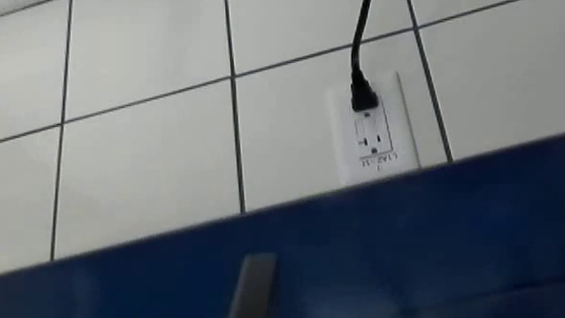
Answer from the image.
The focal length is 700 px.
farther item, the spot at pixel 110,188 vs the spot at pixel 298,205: spot at pixel 110,188
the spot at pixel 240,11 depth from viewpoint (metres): 0.818
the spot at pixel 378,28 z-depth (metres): 0.744
